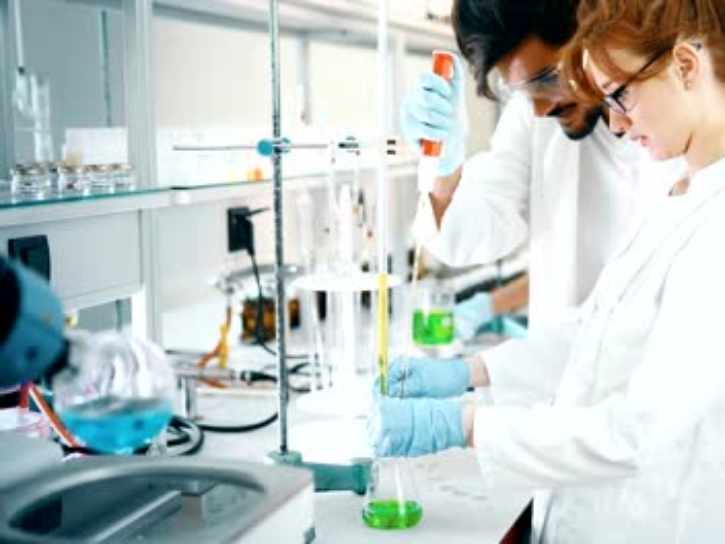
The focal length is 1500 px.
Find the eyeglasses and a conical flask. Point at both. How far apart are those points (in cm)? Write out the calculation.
Eyeglasses: pixel (620, 89), depth: about 175.4 cm
Conical flask: pixel (392, 495), depth: about 179.0 cm
Gap across the image: about 54.9 cm
Depth gap = 179.0 - 175.4 = 3.6 cm
Total distance = sqrt(gap across the image^2 + depth gap^2) = sqrt(54.9^2 + 3.6^2) = 55.0 cm
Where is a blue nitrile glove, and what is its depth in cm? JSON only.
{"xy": [437, 116], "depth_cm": 198.0}
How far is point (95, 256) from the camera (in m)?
1.902
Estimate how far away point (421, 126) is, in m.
1.981
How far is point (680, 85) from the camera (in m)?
1.733
